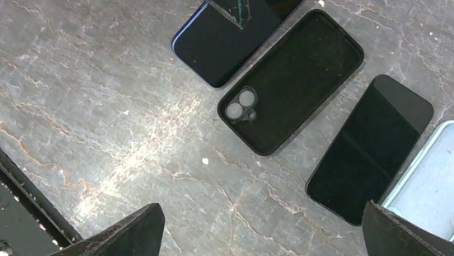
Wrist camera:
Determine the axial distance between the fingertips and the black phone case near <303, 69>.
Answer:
About 23.0 centimeters.
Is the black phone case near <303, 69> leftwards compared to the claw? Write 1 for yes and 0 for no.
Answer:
0
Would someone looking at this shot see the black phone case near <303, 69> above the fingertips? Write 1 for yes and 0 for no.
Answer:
1.
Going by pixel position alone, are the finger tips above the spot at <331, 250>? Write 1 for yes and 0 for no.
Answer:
1.
